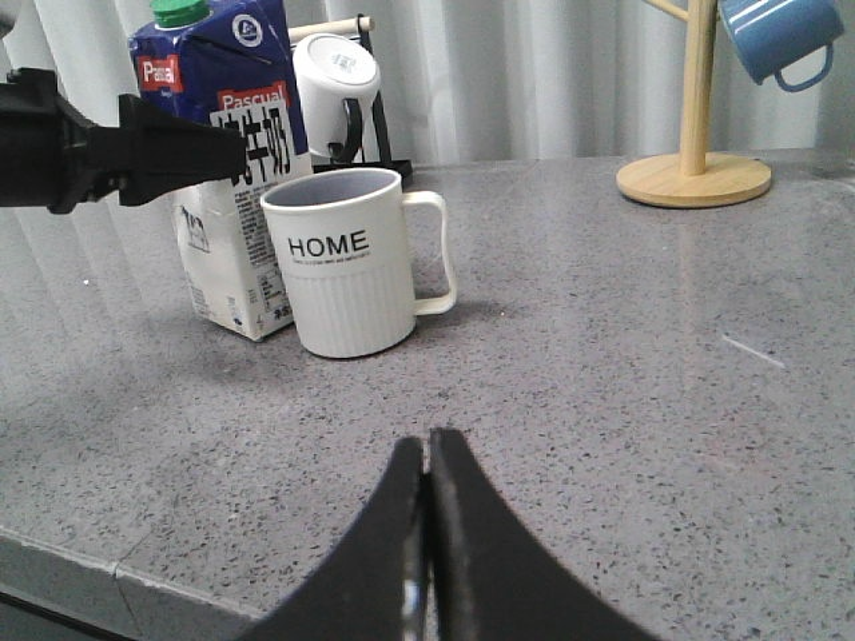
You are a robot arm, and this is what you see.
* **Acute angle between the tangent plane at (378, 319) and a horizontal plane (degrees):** 85
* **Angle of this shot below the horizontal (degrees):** 26
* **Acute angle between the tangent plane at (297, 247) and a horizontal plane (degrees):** 85
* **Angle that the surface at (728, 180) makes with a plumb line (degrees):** 88
